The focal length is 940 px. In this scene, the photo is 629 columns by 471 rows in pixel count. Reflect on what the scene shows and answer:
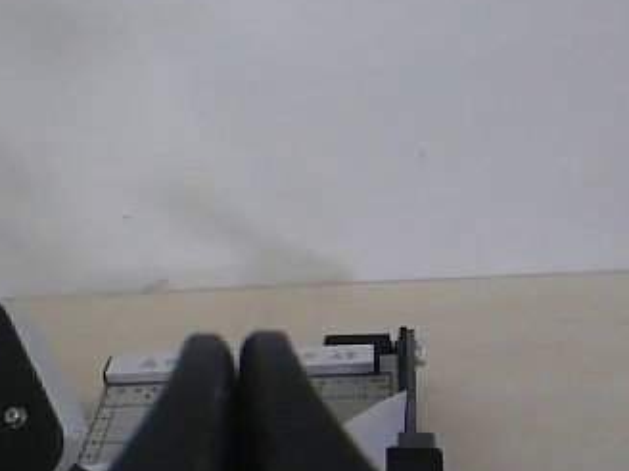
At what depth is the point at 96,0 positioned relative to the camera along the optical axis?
62.1cm

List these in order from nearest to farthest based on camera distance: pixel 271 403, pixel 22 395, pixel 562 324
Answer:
1. pixel 271 403
2. pixel 22 395
3. pixel 562 324

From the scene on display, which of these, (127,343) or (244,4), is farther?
(127,343)

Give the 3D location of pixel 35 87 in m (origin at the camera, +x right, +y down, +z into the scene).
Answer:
(-0.200, -0.106, 0.660)

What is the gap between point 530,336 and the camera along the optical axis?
2.109ft

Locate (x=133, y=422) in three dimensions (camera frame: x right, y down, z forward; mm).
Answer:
(-104, 106, 551)

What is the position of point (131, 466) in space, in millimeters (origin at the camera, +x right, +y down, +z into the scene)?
(-16, 20, 86)

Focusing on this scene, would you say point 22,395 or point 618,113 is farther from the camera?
point 618,113

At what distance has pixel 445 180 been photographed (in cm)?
67.1

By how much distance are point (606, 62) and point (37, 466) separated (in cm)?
44.0

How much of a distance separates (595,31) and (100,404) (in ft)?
1.25

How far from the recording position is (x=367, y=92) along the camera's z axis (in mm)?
640

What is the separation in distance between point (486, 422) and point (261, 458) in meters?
0.50

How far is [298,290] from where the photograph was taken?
0.72 m

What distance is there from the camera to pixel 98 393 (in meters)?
0.64

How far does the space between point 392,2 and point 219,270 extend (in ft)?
0.82

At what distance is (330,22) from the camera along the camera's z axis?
2.019 ft

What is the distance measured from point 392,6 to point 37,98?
262 millimetres

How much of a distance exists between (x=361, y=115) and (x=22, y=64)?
9.56 inches

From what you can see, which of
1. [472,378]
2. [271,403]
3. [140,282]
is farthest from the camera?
[140,282]

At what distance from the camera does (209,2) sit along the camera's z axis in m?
0.61

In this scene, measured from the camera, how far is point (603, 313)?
657 mm
